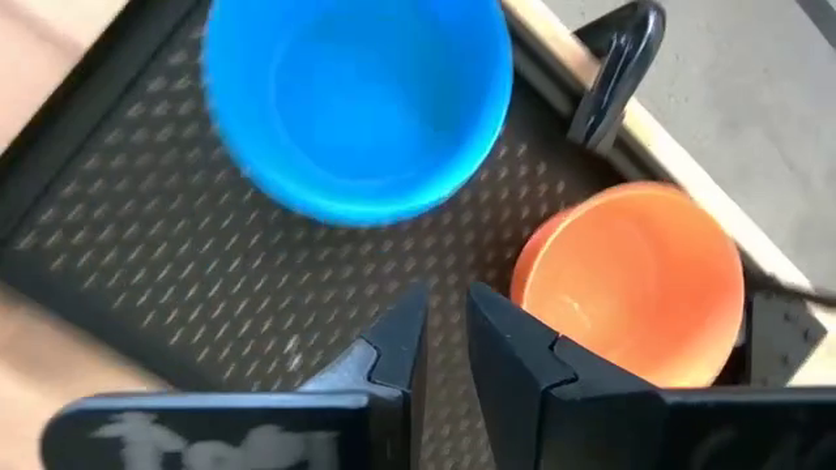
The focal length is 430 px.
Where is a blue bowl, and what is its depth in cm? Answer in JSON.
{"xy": [358, 85], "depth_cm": 21.1}
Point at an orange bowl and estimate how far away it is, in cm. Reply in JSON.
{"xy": [628, 280], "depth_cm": 23.9}
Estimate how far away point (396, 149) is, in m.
0.218
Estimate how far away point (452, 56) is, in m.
0.195
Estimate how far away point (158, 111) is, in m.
0.199
